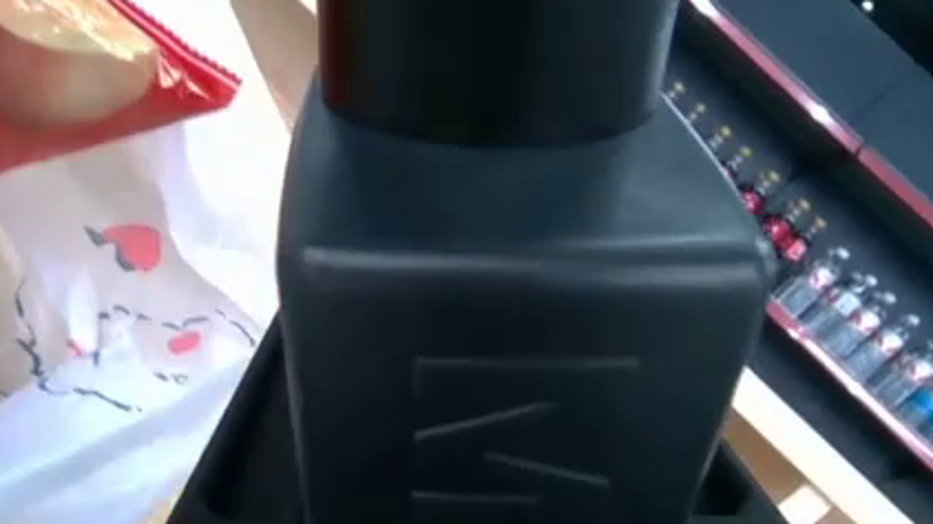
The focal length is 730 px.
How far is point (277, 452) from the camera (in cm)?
8.8
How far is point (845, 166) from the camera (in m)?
1.62
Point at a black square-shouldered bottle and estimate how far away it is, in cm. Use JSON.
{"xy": [525, 259], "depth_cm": 4.9}
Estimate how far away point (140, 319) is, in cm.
23.9
